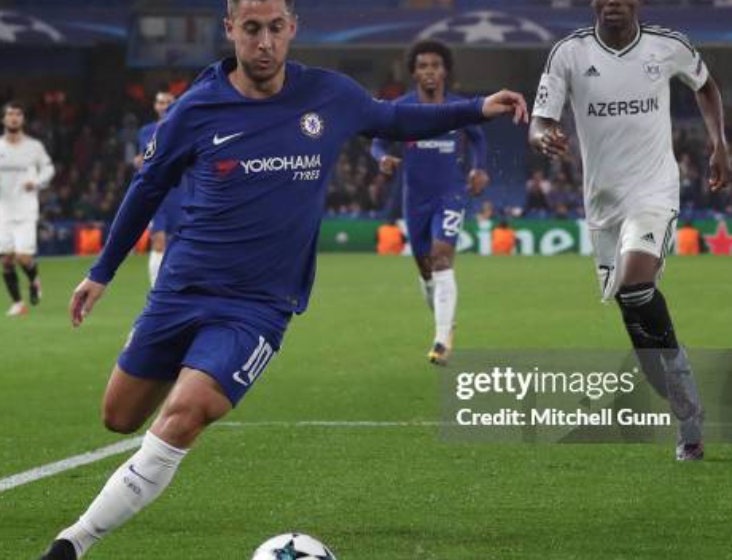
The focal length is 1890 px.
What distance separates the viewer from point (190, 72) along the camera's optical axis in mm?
40826

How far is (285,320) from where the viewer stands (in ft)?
22.5

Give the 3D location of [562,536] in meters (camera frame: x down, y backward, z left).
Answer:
(1.00, -7.32, -0.76)

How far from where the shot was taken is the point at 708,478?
8846 millimetres

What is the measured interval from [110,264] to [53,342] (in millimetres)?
10191

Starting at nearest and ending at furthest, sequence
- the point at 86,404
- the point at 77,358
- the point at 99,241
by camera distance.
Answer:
the point at 86,404
the point at 77,358
the point at 99,241

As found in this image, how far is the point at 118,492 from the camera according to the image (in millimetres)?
6527

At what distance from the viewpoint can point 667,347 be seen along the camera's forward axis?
9.64 metres

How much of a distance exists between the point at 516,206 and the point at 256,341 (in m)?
33.9

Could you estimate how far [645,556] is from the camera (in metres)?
6.92

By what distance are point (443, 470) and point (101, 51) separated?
34795 millimetres

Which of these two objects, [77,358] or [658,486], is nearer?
[658,486]

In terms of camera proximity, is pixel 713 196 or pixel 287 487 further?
pixel 713 196

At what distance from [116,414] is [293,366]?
303 inches

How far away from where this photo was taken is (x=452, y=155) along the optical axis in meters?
15.3

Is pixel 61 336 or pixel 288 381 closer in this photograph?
pixel 288 381

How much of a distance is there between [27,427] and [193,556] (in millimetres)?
4377

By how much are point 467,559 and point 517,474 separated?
2.13 m

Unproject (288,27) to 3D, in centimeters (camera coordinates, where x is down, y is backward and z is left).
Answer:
(-90, -669, 27)

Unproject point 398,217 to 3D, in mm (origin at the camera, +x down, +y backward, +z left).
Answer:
(-1212, -36346, -629)

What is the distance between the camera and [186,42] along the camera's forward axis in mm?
38669

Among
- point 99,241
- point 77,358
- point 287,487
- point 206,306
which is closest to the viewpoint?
point 206,306

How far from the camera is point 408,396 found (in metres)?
12.5
